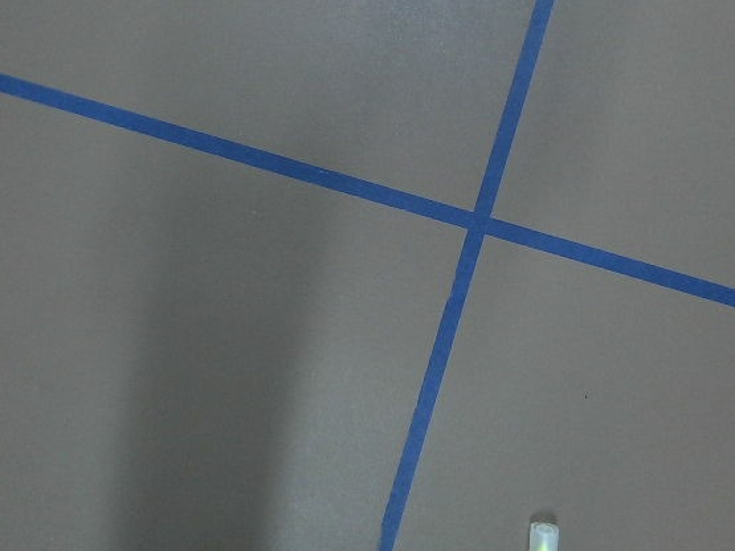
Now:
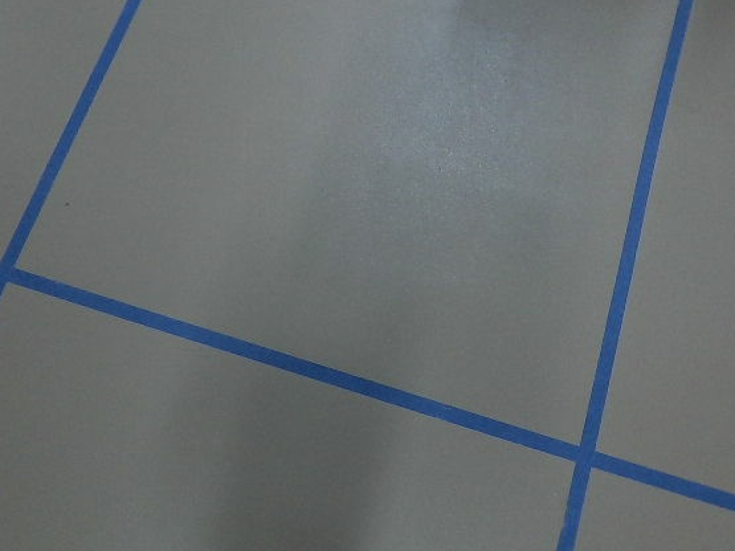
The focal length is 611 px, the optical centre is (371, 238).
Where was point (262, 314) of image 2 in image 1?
[112, 70]
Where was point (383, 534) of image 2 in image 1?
[256, 305]
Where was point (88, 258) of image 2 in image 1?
out of view
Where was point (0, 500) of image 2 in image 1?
out of view
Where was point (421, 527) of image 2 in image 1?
[298, 298]
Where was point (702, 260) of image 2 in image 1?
[632, 0]
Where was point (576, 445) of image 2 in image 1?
[470, 211]
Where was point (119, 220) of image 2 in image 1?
out of view
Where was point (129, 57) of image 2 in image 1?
out of view
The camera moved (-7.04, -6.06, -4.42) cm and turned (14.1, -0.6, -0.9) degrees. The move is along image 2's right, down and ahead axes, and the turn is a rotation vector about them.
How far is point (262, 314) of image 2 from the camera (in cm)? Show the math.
Match in image 1: (112, 70)
Lens distortion: small
Without the rotation = (112, 70) rotated by (-14.1, 0.6, 0.9) degrees = (130, 221)
Parallax in x = 130 - 262 = -132 px
Pixels from centre = 130 - 371 = -241 px
Depth = (focal length * move right - pixels from centre * move ahead) / parallax = (611 * (-7.04) - (-241) * (-4.42)) / (-132) = (-4301.44 - 1065.22) / (-132) = -5366.66 / (-132) = 40.7 cm
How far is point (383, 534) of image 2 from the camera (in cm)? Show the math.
Match in image 1: (256, 305)
Lens distortion: small
Without the rotation = (256, 305) rotated by (-14.1, 0.6, 0.9) degrees = (254, 462)
Parallax in x = 254 - 383 = -129 px
Pixels from centre = 254 - 371 = -117 px
Depth = (focal length * move right - pixels from centre * move ahead) / parallax = (611 * (-7.04) - (-117) * (-4.42)) / (-129) = (-4301.44 - 517.14) / (-129) = -4818.58 / (-129) = 37.4 cm
